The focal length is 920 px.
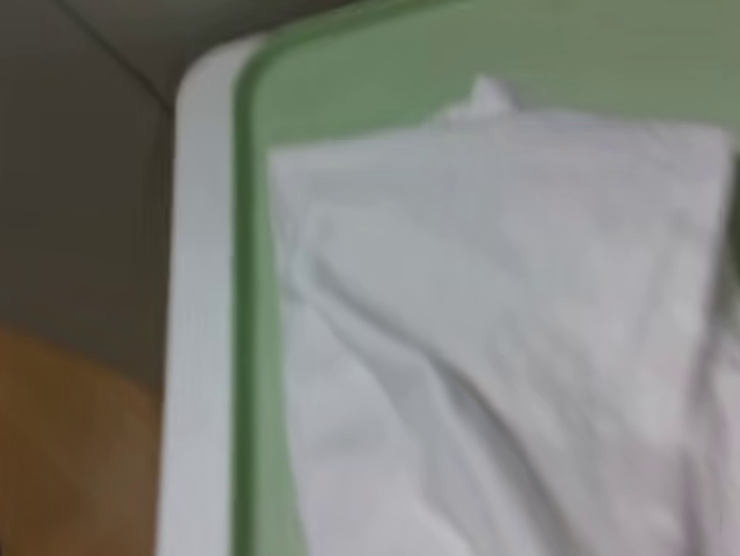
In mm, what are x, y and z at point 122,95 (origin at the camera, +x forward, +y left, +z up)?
(558, 150, 110)

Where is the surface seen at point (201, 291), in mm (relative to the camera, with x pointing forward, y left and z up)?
(435, 80, -6)

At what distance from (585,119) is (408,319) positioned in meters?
0.110

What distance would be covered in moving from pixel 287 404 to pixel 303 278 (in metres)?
0.057

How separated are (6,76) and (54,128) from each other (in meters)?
0.053

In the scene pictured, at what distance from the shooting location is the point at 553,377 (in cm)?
35.2

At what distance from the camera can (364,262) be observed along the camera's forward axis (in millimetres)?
401

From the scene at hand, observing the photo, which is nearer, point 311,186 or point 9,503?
point 311,186

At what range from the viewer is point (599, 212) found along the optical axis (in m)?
0.368

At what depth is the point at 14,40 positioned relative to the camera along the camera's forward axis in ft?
1.619

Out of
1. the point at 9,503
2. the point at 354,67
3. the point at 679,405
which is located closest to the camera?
the point at 679,405

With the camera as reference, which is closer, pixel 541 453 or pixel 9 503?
pixel 541 453

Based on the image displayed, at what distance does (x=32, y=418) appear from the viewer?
4.834ft

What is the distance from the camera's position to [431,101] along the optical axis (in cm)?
43.4

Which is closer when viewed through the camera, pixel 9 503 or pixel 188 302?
pixel 188 302

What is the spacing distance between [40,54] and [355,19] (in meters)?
0.179

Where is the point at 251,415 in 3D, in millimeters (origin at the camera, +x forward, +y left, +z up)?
(398, 51, -59)

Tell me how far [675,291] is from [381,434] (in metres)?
0.125

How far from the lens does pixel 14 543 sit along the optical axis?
139.3 centimetres

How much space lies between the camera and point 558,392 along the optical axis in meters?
0.350

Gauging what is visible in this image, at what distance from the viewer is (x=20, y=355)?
1532mm

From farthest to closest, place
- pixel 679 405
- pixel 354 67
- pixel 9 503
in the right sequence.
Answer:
pixel 9 503 > pixel 354 67 > pixel 679 405

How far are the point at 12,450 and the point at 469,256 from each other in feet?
4.176
